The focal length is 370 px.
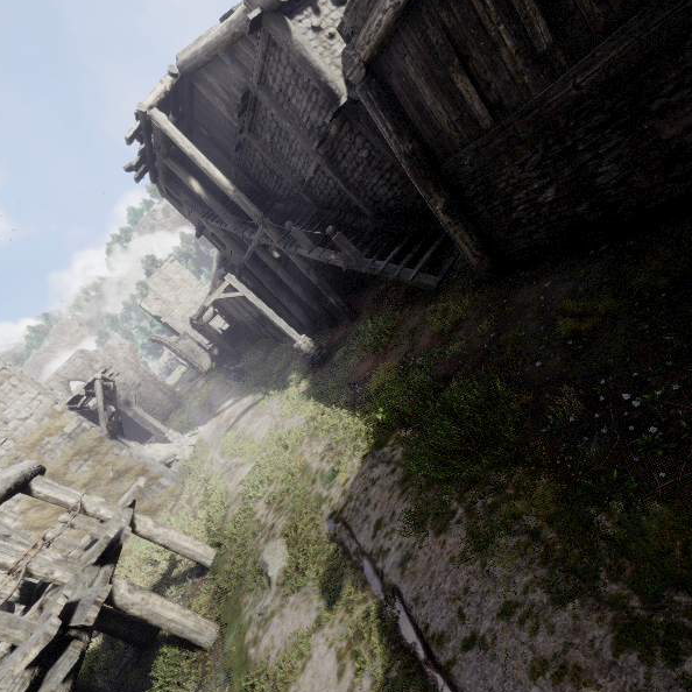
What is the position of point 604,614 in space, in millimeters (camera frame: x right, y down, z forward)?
(1871, 1952, 2714)

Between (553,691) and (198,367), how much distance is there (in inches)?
1677

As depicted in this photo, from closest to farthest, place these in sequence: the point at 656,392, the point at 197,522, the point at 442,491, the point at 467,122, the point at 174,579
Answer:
the point at 656,392
the point at 442,491
the point at 467,122
the point at 174,579
the point at 197,522

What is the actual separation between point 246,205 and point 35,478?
1031 cm

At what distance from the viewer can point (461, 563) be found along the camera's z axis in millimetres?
3883

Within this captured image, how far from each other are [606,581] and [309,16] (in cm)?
1311

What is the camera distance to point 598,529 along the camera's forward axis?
309 centimetres

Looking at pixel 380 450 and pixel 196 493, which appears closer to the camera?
pixel 380 450

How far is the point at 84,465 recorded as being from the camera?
16397 mm

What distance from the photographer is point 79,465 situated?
16.3 m

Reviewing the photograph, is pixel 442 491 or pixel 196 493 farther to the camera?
pixel 196 493

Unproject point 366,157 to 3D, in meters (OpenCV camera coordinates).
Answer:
(0.59, -5.57, 11.01)

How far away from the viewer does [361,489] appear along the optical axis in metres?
6.35

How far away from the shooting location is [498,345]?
255 inches

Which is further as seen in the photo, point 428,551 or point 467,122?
point 467,122

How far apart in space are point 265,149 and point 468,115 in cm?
1025

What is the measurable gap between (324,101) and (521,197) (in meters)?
7.01

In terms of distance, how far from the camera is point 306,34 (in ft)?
32.3

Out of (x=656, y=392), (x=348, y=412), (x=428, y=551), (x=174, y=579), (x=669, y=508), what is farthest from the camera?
(x=174, y=579)

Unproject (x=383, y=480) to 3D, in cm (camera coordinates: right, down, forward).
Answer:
(60, 218, 603)

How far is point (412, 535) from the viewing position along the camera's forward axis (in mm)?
4715

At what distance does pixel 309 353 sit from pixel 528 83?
10909mm

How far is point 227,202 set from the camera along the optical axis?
714 inches
